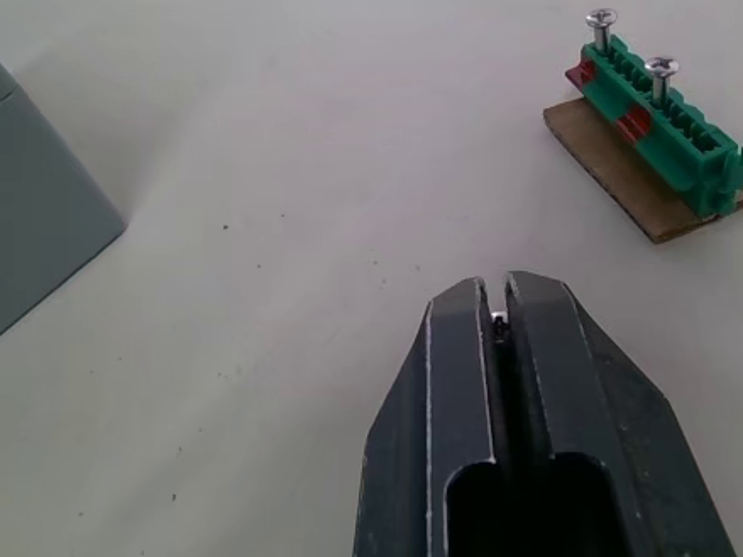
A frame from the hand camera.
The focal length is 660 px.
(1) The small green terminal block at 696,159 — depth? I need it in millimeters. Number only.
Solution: 117
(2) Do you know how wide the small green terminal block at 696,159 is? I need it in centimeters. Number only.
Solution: 1.2
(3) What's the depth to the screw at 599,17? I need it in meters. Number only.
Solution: 0.135
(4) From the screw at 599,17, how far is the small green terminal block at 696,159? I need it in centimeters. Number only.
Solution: 3.9
